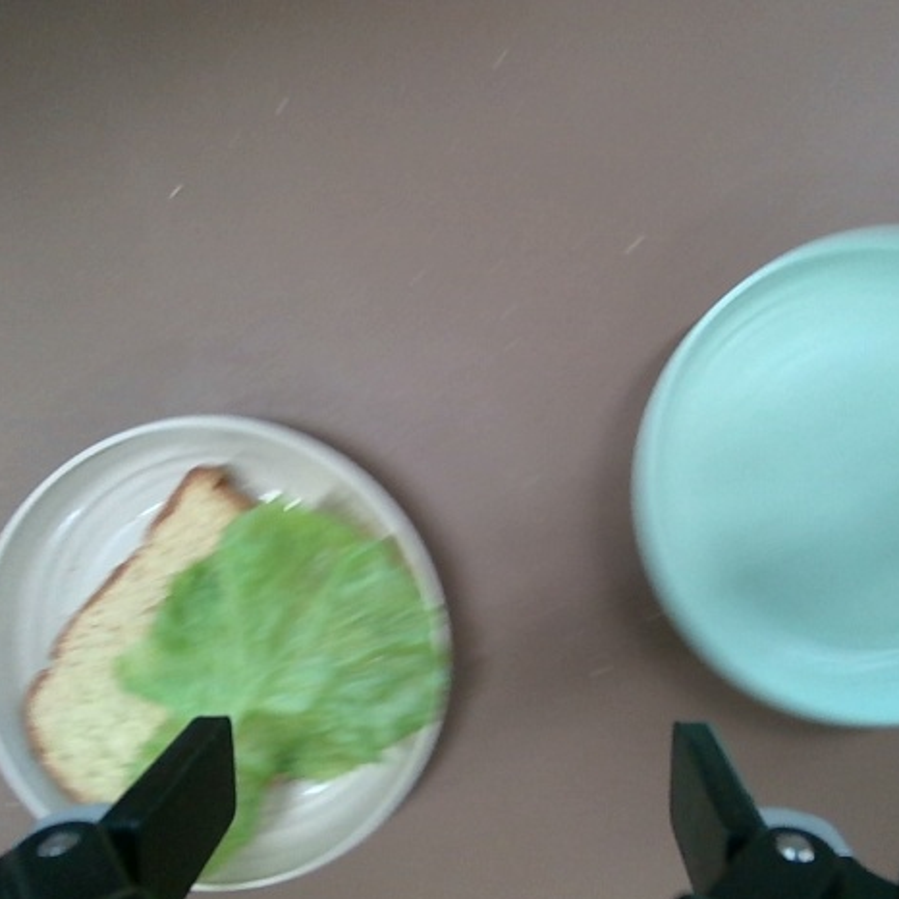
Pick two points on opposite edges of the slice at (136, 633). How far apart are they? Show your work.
Actual size: about 14.7 cm
Endpoints: (56, 781), (225, 473)
Size in the image = sqrt((225 - 56)^2 + (781 - 473)^2) = 351 px
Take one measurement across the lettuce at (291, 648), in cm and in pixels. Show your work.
Actual size: about 12.4 cm
Endpoints: (147, 743), (407, 573)
Size in the image = sqrt((407 - 147)^2 + (743 - 573)^2) = 311 px
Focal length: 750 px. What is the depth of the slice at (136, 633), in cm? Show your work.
Distance = focal length * actual size / size in the image = 750 * 14.7 / 351 = 31.4 cm
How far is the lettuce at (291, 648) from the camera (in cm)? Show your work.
Distance = focal length * actual size / size in the image = 750 * 12.4 / 311 = 29.9 cm
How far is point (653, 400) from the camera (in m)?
0.301
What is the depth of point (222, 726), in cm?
14.4
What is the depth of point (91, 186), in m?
0.332
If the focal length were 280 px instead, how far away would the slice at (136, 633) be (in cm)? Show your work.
Distance = focal length * actual size / size in the image = 280 * 14.7 / 351 = 11.7 cm
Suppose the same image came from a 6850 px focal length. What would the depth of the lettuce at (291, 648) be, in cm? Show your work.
Distance = focal length * actual size / size in the image = 6850 * 12.4 / 311 = 273.1 cm
